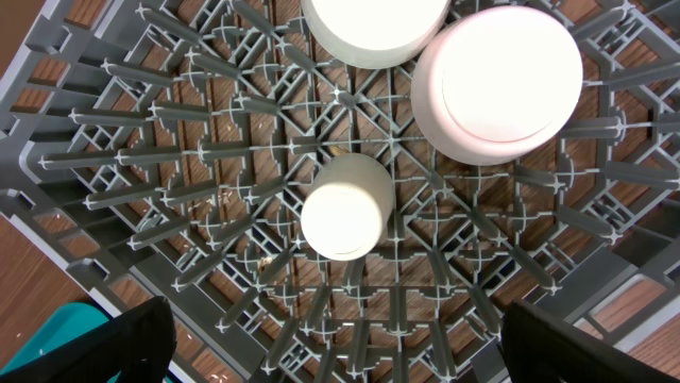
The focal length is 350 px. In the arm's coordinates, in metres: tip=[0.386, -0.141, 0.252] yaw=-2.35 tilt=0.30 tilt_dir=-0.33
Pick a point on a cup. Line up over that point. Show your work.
Cup: pixel (496, 84)
Spot straight below the gripper: (365, 209)
Gap right in the picture ≈ 0.083 m
Gap up in the picture ≈ 0.084 m
Picture right, in the arm's axes = (cos(yaw), sin(yaw)) = (cos(-2.35), sin(-2.35)) = (-0.703, -0.711)
Picture up, in the arm's axes = (-sin(yaw), cos(yaw)) = (0.711, -0.703)
Move = gap right × picture right + gap up × picture up = 0.083 × (-0.703, -0.711) + 0.084 × (0.711, -0.703) = (0.001, -0.118) m
Target = tip + move = (0.386, -0.141) + (0.001, -0.118) = (0.387, -0.259) m
Length of the move = √(0.001² + (-0.118)²) = 0.118 m
Already lined up (within 0.02 m)? 0.118 ≥ 0.02, so no
